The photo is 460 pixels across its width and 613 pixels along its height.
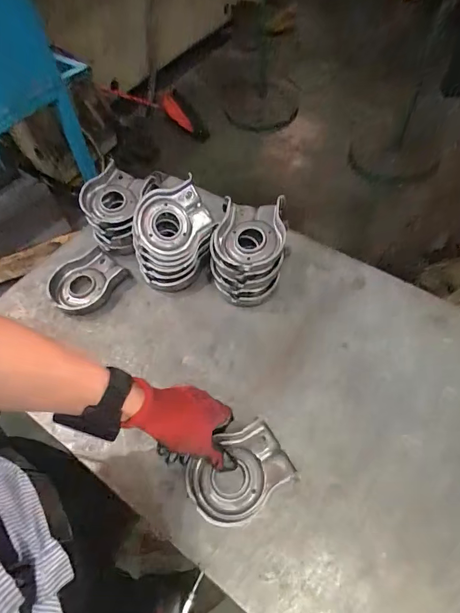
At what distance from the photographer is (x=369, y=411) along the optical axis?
1.691ft

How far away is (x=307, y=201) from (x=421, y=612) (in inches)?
56.54

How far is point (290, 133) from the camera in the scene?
2365mm

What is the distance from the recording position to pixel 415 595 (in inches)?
15.79

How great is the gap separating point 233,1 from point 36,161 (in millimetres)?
1427

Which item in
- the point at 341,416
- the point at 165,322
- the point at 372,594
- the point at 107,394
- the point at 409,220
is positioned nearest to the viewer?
the point at 107,394

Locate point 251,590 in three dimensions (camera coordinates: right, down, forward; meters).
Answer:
(0.024, 0.310, 0.402)

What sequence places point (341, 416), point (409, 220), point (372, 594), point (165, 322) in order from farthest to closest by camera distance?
1. point (409, 220)
2. point (165, 322)
3. point (341, 416)
4. point (372, 594)

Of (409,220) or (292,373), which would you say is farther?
(409,220)

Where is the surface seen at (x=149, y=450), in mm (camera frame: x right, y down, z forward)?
(-106, 189, 493)

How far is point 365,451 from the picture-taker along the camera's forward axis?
48.9cm

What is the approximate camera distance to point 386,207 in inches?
61.96

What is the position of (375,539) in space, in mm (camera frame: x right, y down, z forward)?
(169, 272, 434)

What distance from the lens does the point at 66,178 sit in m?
1.796

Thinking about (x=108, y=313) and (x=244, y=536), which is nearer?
(x=244, y=536)

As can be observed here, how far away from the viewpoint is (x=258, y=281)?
0.570 m

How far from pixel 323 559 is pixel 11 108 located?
1489mm

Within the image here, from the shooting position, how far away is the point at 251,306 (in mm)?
611

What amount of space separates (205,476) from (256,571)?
114 millimetres

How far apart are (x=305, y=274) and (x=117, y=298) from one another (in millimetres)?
319

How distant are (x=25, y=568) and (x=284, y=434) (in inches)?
12.41

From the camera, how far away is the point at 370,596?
399 mm

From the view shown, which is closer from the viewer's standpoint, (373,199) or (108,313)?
(108,313)
